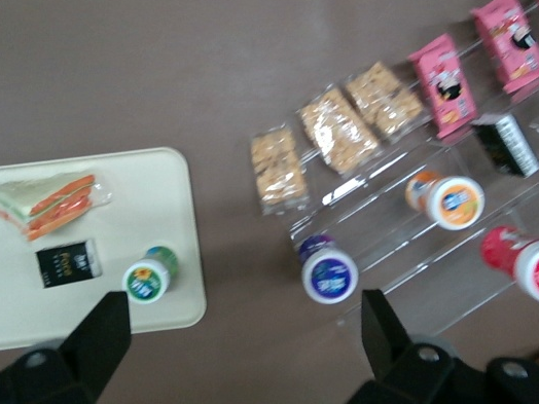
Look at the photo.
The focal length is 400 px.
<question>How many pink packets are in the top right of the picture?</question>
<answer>Two</answer>
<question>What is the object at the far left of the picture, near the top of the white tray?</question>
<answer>A wrapped sandwich</answer>
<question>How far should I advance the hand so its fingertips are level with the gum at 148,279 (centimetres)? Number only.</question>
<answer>31.6</answer>
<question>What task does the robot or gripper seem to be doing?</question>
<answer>It seems to be moving snack items between the clear rack and the white tray.</answer>
